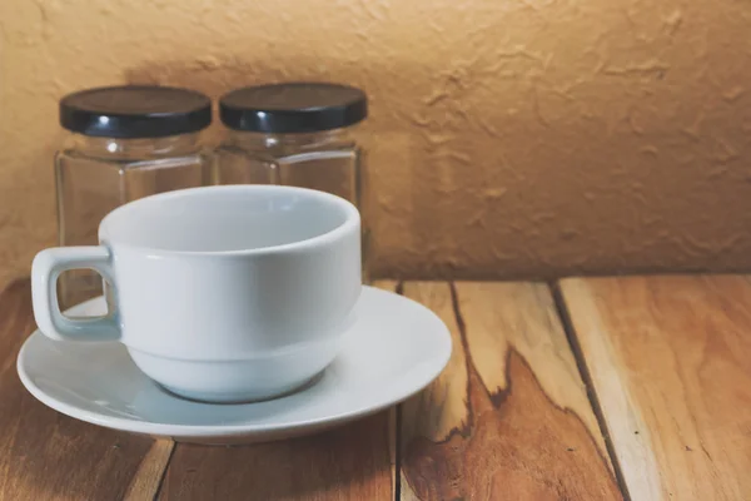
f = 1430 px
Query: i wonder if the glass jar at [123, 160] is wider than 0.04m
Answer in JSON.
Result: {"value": true}
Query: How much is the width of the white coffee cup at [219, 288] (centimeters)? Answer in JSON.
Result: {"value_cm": 7.2}
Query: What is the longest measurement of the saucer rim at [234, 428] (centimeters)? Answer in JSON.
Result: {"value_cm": 13.4}
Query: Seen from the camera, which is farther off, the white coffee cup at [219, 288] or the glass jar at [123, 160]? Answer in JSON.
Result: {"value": "glass jar"}
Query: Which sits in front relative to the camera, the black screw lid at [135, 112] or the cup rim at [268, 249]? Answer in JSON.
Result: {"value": "cup rim"}
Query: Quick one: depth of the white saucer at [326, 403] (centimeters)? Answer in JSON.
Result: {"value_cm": 49.2}
